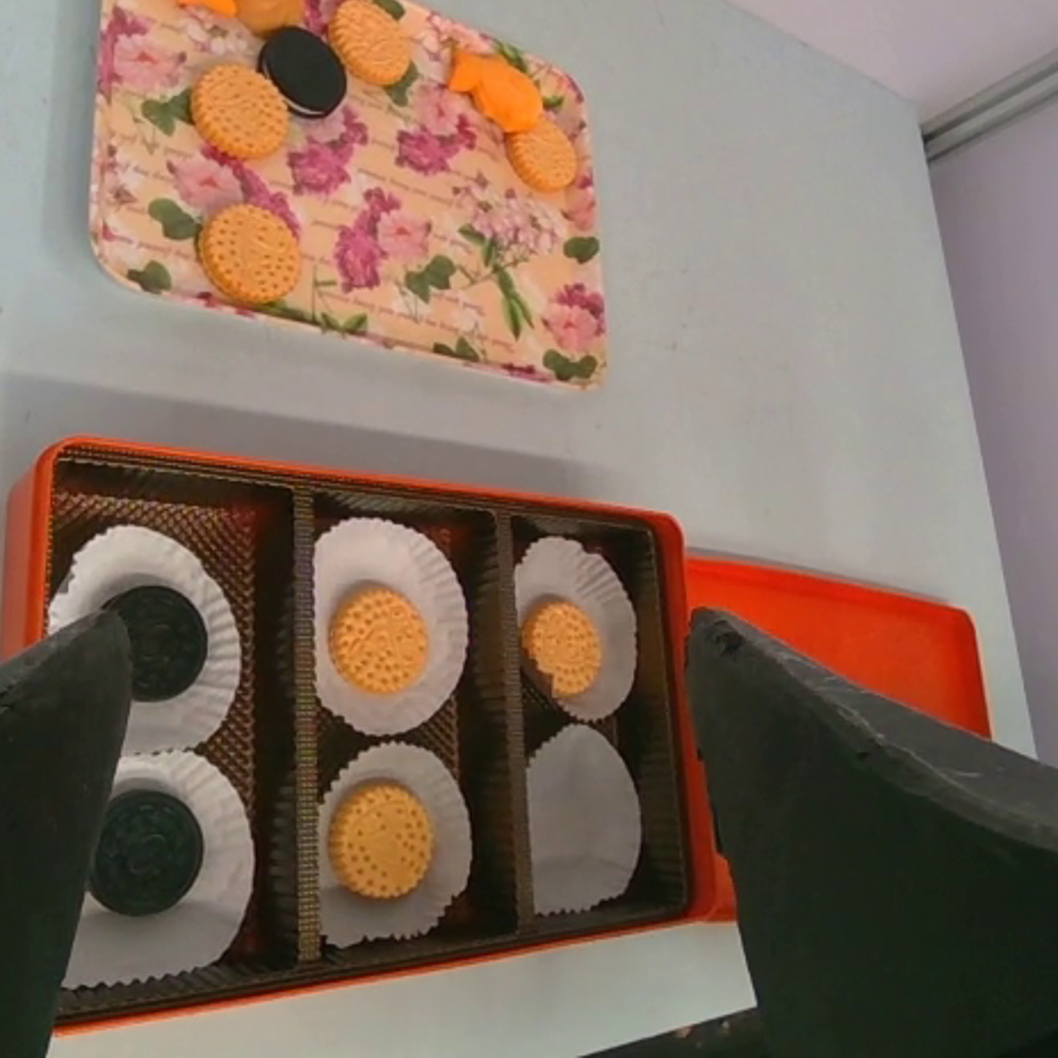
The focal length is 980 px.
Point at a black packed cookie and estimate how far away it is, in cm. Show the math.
Location: (144, 869)
Edges: (134, 915), (164, 793)
Size in the image = √((164 - 134)² + (915 - 793)²) = 126 px
Real size ≈ 4.5 cm
Depth = focal length · real size / size in the image = 980 · 4.5 / 126 = 35.0 cm
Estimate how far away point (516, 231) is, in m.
0.569
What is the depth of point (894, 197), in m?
0.833
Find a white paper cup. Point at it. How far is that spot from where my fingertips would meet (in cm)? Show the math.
Where the fingertips would meet: at (406, 628), depth ≈ 14.9 cm
White paper cup: at (372, 555), depth ≈ 45.4 cm
Forward = object depth - fingertip depth = 45.4 - 14.9 = 30.5 cm
Right of the fingertips ≈ -1.9 cm
Down from the fingertips ≈ 0.2 cm
Distance = √(forward² + right² + down²) = √(30.5² + (-1.9)² + 0.2²) = 30.6 cm
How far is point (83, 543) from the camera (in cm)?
39.3
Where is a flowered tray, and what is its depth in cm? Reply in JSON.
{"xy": [448, 254], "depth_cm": 53.8}
